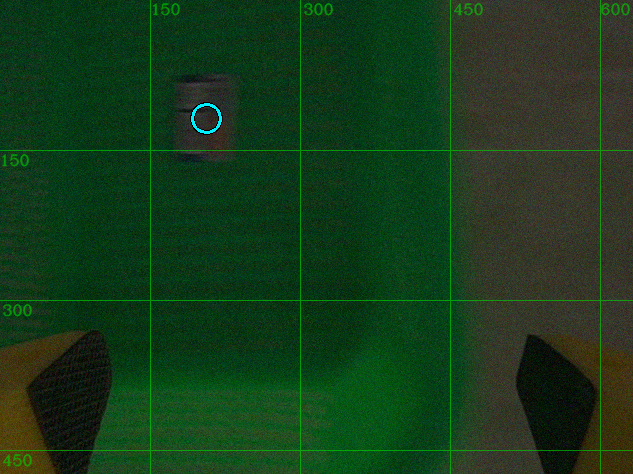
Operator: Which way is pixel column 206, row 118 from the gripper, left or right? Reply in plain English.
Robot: Left for pixel column 206, row 118.
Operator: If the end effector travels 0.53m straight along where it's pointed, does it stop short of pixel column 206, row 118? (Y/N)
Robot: N.
